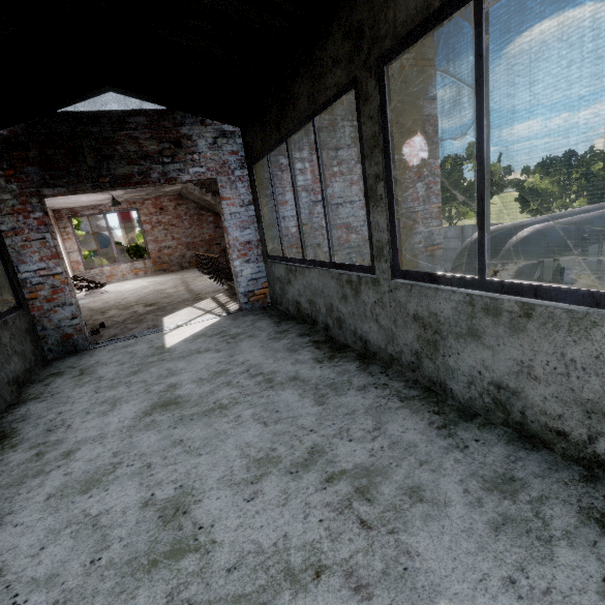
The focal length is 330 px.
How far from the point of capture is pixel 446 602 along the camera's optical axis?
1.18 meters

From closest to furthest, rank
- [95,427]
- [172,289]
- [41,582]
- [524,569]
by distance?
1. [524,569]
2. [41,582]
3. [95,427]
4. [172,289]

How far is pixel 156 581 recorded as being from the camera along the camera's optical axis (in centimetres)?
138

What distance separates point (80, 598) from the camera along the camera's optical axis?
4.43ft

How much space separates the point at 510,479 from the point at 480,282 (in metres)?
1.04

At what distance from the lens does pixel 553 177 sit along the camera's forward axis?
24557 mm

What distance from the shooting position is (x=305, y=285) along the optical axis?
14.1 ft

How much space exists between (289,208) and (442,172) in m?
26.0

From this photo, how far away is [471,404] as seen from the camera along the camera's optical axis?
221cm

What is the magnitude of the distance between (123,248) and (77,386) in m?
30.7

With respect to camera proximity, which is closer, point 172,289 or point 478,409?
point 478,409

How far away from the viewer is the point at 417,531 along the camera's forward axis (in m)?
1.45

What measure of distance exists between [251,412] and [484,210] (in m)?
2.07

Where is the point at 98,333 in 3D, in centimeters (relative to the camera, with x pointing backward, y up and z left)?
(-564, -54, 354)

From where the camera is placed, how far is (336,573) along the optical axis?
1320mm

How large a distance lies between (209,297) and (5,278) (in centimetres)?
372

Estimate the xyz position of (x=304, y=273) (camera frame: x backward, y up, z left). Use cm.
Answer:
(-423, 37, -2)

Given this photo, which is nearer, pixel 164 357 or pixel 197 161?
pixel 164 357

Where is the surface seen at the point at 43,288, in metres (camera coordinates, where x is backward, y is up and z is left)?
(-4.50, 0.20, 3.59)

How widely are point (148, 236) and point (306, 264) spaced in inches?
482

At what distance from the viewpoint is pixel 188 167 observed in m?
5.00

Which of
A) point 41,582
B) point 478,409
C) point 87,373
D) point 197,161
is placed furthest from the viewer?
point 197,161

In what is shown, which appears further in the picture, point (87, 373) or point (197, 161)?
point (197, 161)
